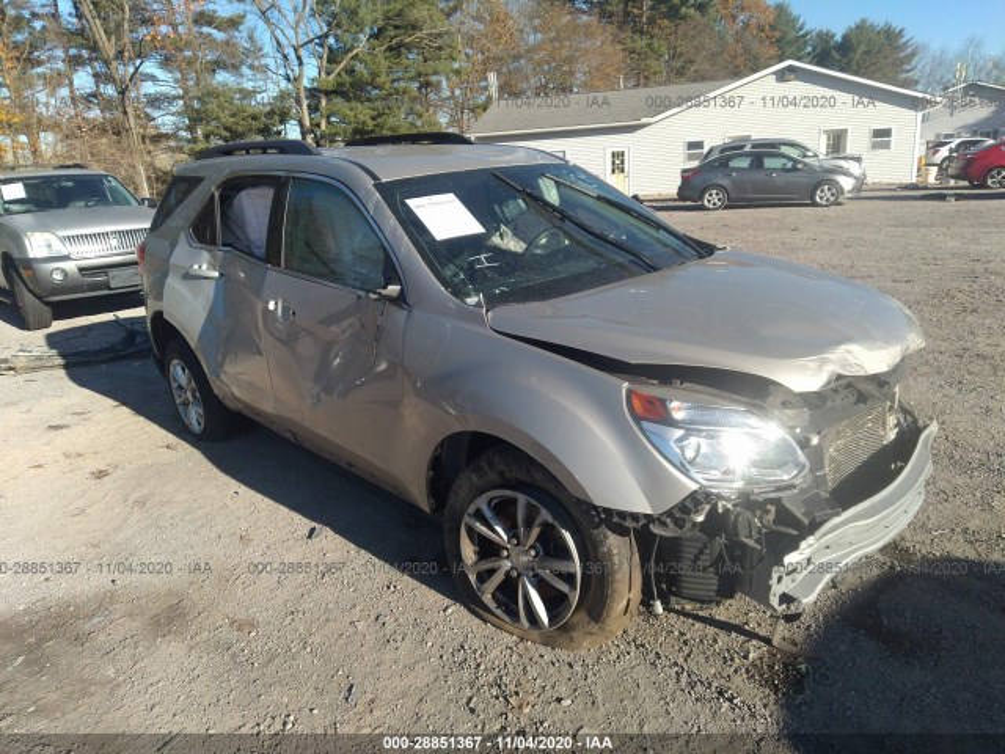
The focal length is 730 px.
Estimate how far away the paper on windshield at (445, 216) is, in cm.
330.5
